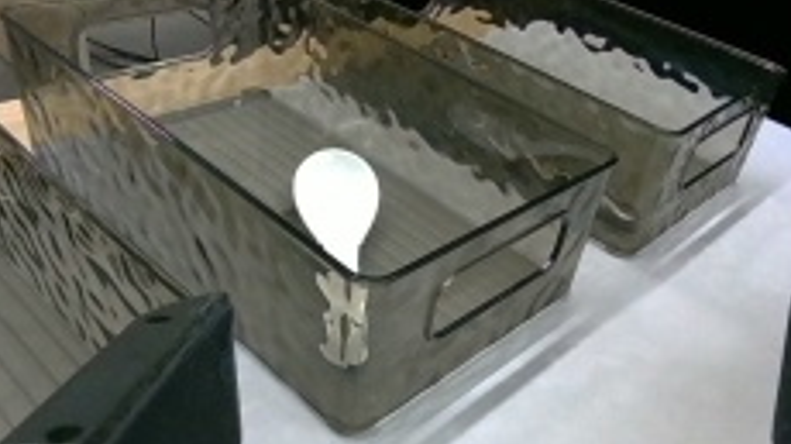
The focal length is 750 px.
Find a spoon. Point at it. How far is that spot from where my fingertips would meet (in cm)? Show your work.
Where the fingertips would meet: at (518, 326), depth ≈ 11.2 cm
Spoon: at (335, 187), depth ≈ 37.1 cm
Forward = object depth - fingertip depth = 37.1 - 11.2 = 25.9 cm
Right of the fingertips ≈ -6.6 cm
Down from the fingertips ≈ -5.3 cm
Total distance = sqrt(forward^2 + right^2 + down^2) = sqrt(25.9^2 + (-6.6)^2 + (-5.3)^2) = 27.2 cm
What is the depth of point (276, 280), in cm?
26.3
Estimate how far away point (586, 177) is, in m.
0.305
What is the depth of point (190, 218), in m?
0.291
